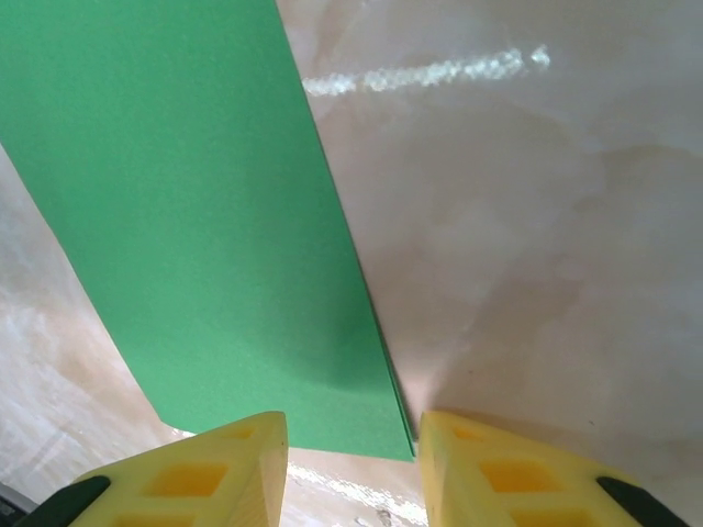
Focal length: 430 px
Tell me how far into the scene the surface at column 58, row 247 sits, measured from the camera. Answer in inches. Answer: 5.3
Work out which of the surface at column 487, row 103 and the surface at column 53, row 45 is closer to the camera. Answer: surface at column 487, row 103
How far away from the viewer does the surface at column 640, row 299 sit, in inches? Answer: 2.5
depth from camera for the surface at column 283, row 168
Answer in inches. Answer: 3.2
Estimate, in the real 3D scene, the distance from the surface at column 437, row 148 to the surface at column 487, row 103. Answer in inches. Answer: 0.4
